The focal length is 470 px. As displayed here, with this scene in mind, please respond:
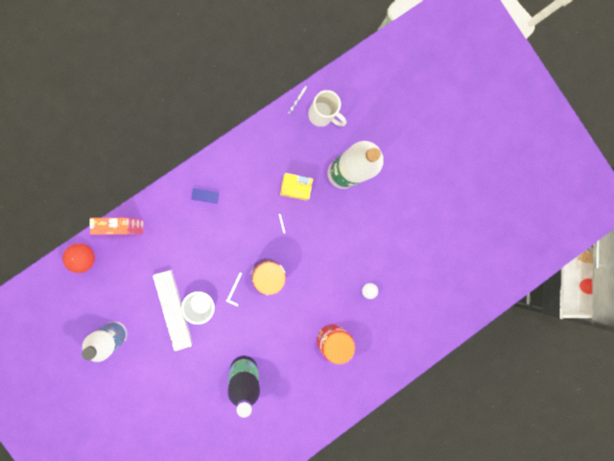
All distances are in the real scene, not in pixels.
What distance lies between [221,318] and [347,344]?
35.0cm

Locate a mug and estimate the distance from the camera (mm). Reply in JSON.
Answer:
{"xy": [326, 108], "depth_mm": 1316}

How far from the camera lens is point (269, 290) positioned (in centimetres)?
115.4

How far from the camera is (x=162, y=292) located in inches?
47.89

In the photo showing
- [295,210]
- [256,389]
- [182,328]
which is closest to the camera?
[256,389]

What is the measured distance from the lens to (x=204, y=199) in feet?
4.12

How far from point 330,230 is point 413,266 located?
0.26 meters

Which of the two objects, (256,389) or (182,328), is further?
(182,328)

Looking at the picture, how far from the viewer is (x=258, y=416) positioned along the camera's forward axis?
1.29 metres

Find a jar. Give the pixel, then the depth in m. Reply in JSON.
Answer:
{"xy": [336, 344], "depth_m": 1.212}

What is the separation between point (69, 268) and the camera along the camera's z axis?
1161 millimetres

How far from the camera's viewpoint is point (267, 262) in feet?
3.79

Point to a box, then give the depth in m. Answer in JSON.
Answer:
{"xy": [295, 186], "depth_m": 1.247}

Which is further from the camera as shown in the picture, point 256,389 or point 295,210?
point 295,210

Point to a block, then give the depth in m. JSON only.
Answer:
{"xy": [204, 195], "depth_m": 1.256}

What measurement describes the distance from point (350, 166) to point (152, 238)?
57.4cm

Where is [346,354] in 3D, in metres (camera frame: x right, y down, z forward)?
(0.102, 0.321, 1.216)

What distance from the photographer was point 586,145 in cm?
142.8

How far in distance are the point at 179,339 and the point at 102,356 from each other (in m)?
0.21

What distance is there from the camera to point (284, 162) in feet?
4.27

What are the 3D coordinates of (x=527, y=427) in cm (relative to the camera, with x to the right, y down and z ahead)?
(105.4, 94.6, 230.0)
